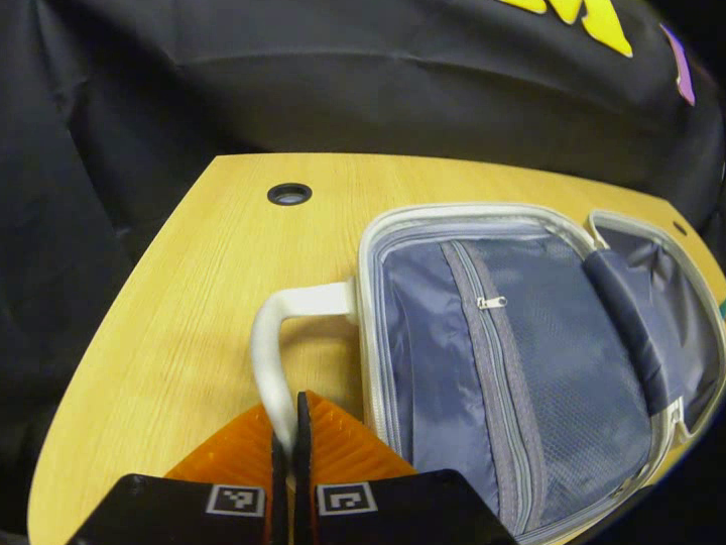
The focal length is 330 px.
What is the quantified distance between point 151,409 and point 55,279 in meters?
0.457

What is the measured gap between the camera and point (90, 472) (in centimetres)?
9.8

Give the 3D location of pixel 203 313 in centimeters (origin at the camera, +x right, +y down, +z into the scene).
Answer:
(-11.3, 3.4, 20.9)

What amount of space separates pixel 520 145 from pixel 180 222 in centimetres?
53.3

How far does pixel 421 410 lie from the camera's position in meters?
0.149

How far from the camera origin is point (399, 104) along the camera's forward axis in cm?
41.1

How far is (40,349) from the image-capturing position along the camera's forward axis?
35.8 cm

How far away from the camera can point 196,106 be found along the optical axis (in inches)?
14.57

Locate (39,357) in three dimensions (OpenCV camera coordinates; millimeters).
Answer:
(-595, 197, 358)

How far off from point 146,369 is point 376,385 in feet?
0.474

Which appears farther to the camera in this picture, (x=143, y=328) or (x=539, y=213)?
(x=539, y=213)

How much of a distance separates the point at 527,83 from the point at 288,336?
1.746 ft

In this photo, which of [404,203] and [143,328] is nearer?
[143,328]

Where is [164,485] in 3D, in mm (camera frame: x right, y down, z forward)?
(-46, 63, 53)

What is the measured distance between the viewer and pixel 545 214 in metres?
0.257

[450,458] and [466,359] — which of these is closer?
[450,458]

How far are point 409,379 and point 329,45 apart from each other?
0.445m

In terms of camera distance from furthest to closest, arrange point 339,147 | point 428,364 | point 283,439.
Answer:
point 339,147
point 428,364
point 283,439

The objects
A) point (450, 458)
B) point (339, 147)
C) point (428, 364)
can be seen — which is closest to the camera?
point (450, 458)

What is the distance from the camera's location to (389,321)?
0.187 m

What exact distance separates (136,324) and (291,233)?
168 millimetres

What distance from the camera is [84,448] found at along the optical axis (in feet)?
0.357

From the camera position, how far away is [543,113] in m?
0.421
